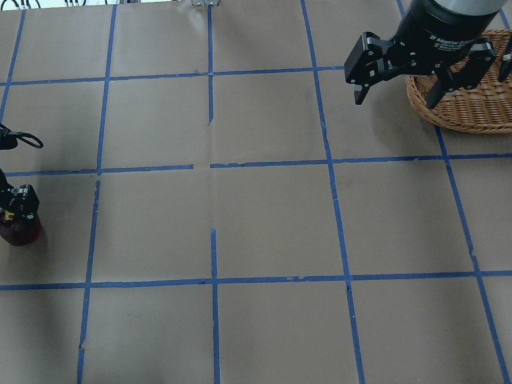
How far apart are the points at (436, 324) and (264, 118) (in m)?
0.511
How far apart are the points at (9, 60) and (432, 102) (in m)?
0.940
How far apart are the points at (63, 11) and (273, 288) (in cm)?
87.0
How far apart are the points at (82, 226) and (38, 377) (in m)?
0.278
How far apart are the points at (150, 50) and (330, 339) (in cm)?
75.0
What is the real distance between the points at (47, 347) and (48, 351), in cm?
0.9
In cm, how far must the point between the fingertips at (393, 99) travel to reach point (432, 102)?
4.6
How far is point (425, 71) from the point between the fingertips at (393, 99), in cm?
7.3
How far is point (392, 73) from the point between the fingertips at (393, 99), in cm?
7.8
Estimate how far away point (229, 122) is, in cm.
92.6
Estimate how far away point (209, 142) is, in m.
0.906
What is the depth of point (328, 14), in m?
1.038
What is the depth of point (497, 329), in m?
0.727
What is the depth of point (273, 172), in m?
0.871
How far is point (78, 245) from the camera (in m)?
0.831
